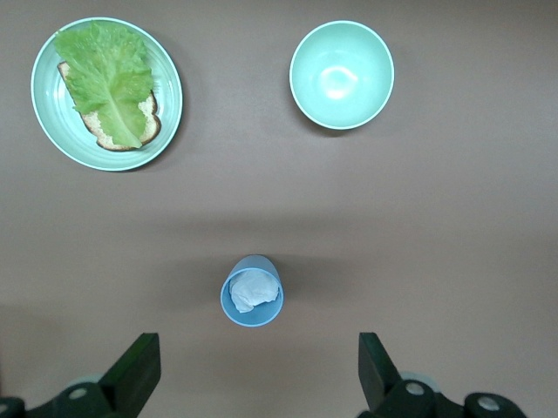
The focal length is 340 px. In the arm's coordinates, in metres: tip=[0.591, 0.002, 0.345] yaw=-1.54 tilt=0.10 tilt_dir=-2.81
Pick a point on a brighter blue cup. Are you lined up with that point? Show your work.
Brighter blue cup: at (264, 313)
Spot straight below the gripper: (267, 211)
Offset right in the image: about -0.007 m
Offset up in the image: about -0.124 m
Image right, in the arm's axes = (cos(yaw), sin(yaw)) = (cos(-1.54), sin(-1.54)) = (0.031, -1.000)
Image up, in the arm's axes = (-sin(yaw), cos(yaw)) = (1.000, 0.031)
Move = offset right * image right + offset up * image up = -0.007 * (0.031, -1.000) + (-0.124) * (1.000, 0.031) = (-0.124, 0.003) m
Target = tip + move = (0.591, 0.002) + (-0.124, 0.003) = (0.467, 0.005) m
Distance to move = sqrt((-0.124)^2 + 0.003^2) = 0.124 m
Lined up (within 0.02 m)? 0.124 >= 0.02, so no
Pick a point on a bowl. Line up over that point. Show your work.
Bowl: at (342, 73)
Spot straight below the gripper: (267, 211)
Offset right in the image: about 0.110 m
Offset up in the image: about 0.195 m
Image right, in the arm's axes = (cos(yaw), sin(yaw)) = (cos(-1.54), sin(-1.54)) = (0.031, -1.000)
Image up, in the arm's axes = (-sin(yaw), cos(yaw)) = (1.000, 0.031)
Move = offset right * image right + offset up * image up = 0.110 * (0.031, -1.000) + 0.195 * (1.000, 0.031) = (0.198, -0.104) m
Target = tip + move = (0.591, 0.002) + (0.198, -0.104) = (0.789, -0.102) m
Distance to move = sqrt(0.198^2 + (-0.104)^2) = 0.224 m
Lined up to begin with (within 0.02 m)? 0.224 >= 0.02, so no
